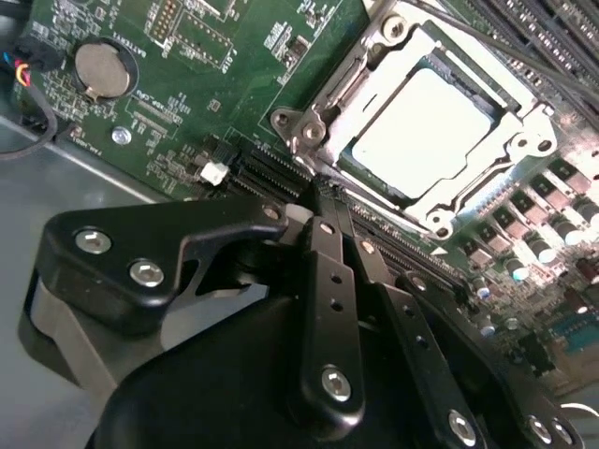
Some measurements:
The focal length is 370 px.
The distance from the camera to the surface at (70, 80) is 14.6cm.
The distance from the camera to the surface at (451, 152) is 14.8cm.
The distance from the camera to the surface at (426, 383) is 7.1cm.
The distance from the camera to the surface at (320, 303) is 8.0cm.
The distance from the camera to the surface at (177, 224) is 8.6cm.
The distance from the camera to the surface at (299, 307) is 8.2cm.
